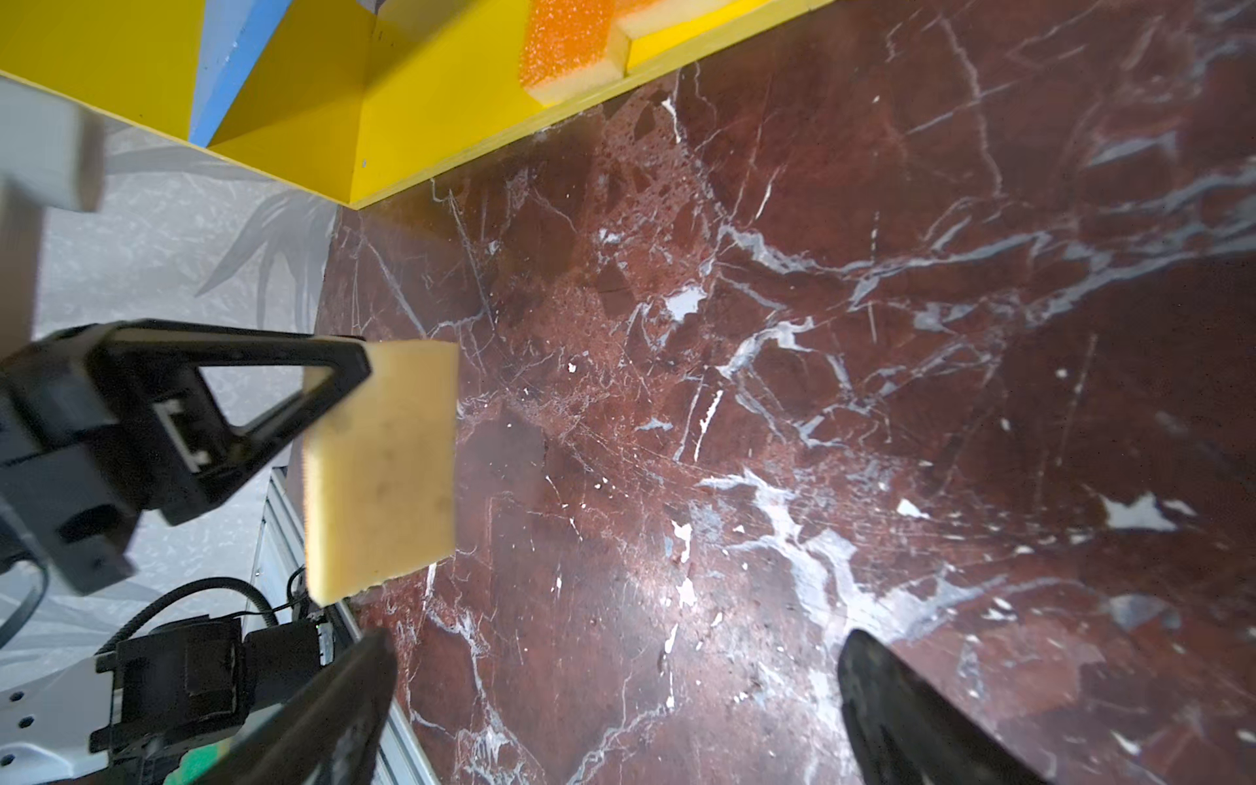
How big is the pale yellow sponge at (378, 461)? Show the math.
True size ~ 11.0 cm
Opposite edges: (376, 585), (381, 342)
Apparent size = sqrt((381 - 376)**2 + (585 - 342)**2) = 243 px
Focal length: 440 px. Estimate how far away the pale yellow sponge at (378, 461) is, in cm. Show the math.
Distance from the camera = focal length * true size / apparent size = 440 * 11.0 / 243 = 19.9 cm
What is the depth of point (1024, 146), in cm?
13.6
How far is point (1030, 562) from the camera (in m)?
0.127
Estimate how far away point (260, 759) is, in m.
0.062
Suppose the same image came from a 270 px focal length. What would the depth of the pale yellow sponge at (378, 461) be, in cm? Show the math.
Distance from the camera = focal length * true size / apparent size = 270 * 11.0 / 243 = 12.2 cm
